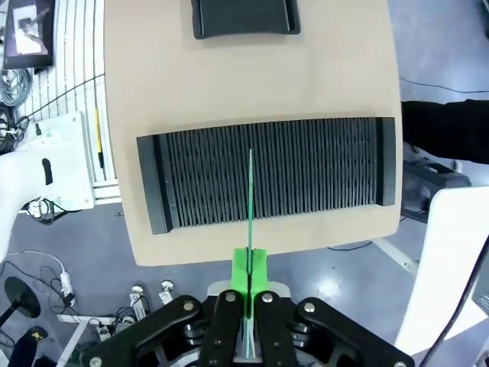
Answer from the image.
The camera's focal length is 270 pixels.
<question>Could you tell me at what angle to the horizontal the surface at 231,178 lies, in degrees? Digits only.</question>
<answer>3</answer>
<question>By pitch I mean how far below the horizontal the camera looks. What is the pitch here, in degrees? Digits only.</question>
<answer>77</answer>
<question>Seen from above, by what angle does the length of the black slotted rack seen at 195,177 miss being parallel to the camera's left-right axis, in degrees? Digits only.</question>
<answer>5</answer>
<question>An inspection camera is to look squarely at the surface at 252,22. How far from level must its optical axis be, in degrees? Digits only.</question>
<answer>89</answer>
